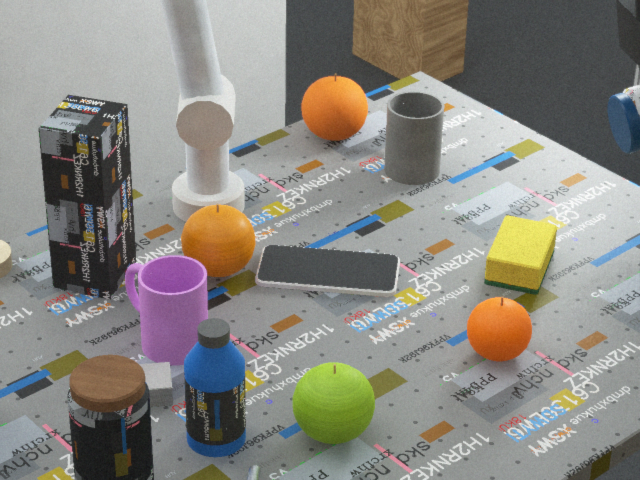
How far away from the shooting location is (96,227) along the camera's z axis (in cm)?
170.4

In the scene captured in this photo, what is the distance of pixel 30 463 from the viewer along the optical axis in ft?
5.03

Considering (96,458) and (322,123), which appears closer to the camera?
(96,458)

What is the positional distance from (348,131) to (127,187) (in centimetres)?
37.5

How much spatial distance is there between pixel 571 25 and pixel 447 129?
1.85 metres

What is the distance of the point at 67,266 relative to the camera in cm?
174.5

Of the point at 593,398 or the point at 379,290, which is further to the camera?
the point at 379,290

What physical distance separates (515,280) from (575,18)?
7.244 feet

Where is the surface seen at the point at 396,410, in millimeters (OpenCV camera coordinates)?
(77, 171, 1607)

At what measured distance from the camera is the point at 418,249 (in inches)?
72.69

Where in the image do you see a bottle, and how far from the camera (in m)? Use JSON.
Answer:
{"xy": [215, 392], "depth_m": 1.500}

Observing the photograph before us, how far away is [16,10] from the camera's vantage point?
6.851 feet

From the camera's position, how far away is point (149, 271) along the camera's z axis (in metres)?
1.66

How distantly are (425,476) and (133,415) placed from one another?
297 millimetres

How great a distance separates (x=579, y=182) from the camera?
1.97 m

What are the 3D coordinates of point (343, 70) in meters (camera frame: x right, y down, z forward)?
(0.053, -0.383, 3.624)

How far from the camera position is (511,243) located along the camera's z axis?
5.885ft

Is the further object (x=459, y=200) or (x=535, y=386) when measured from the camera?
(x=459, y=200)

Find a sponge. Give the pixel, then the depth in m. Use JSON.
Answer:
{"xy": [520, 255], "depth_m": 1.774}
